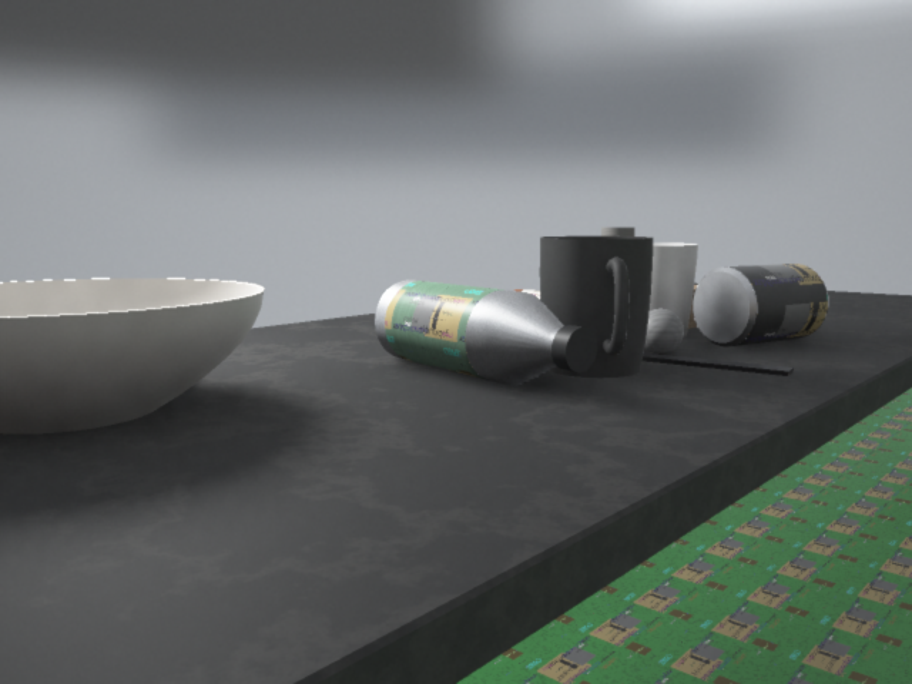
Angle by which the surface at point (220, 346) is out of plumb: 38°
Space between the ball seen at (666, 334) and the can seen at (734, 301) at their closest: 2.2 inches
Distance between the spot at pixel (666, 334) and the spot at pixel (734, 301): 3.5 inches
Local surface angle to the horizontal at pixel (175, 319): 79°
